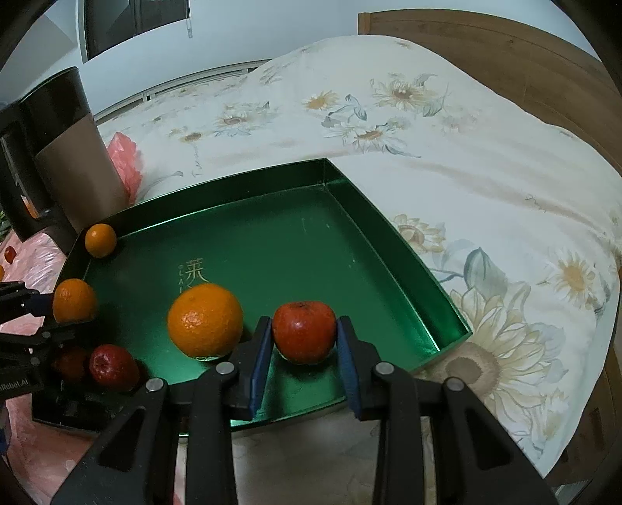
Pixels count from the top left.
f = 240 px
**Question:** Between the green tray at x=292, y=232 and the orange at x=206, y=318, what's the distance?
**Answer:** around 11.7 cm

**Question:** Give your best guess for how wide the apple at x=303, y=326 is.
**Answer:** around 2.9 cm

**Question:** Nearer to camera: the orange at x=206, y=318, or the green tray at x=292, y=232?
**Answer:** the orange

